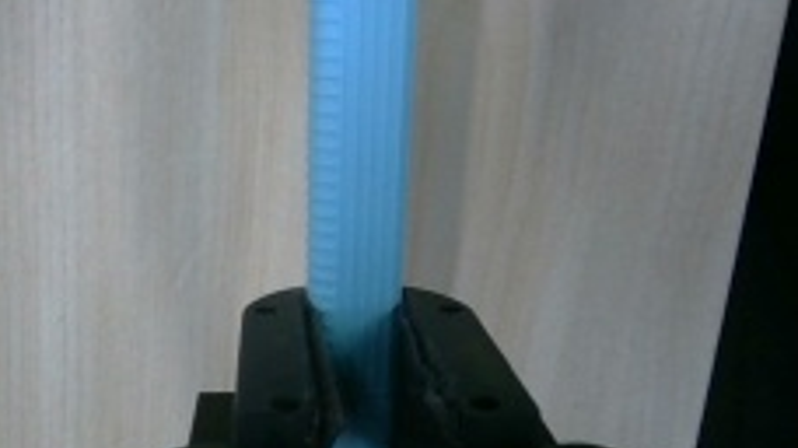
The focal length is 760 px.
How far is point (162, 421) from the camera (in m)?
0.173
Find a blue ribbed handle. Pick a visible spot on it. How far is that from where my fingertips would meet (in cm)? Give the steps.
Where the fingertips would meet: pixel (355, 347), depth ≈ 11.4 cm
Blue ribbed handle: pixel (362, 89), depth ≈ 8.0 cm
Ahead = object depth - fingertip depth = 8.0 - 11.4 = -3.4 cm
Right of the fingertips ≈ -0.2 cm
Down from the fingertips ≈ -3.0 cm
Distance = √(ahead² + right² + down²) = √((-3.4)² + (-0.2)² + (-3.0)²) = 4.5 cm
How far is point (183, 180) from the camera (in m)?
0.159
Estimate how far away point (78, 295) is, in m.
0.166
